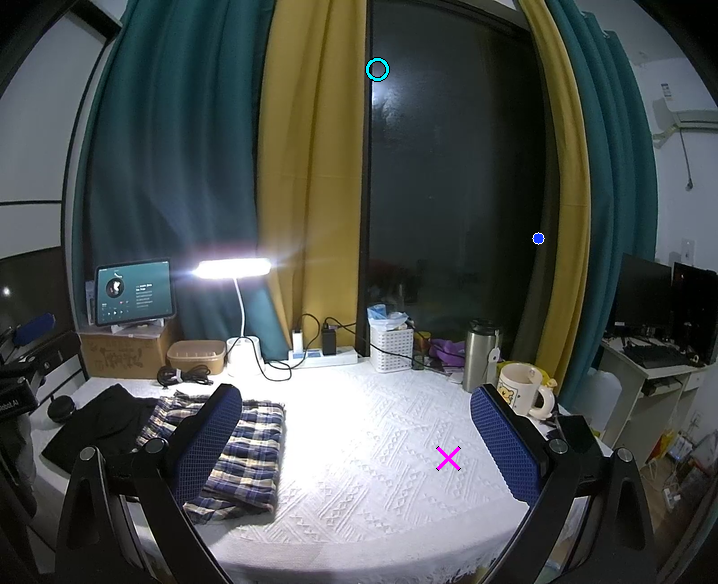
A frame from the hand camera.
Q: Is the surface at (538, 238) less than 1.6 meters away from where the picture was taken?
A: Yes.
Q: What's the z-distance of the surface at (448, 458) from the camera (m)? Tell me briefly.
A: The surface at (448, 458) sits about 0.394 meters away.
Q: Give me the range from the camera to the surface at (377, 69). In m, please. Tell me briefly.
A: Depth: 0.597 meters.
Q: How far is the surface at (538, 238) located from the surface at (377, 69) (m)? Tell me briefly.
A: Just about 0.736 meters.
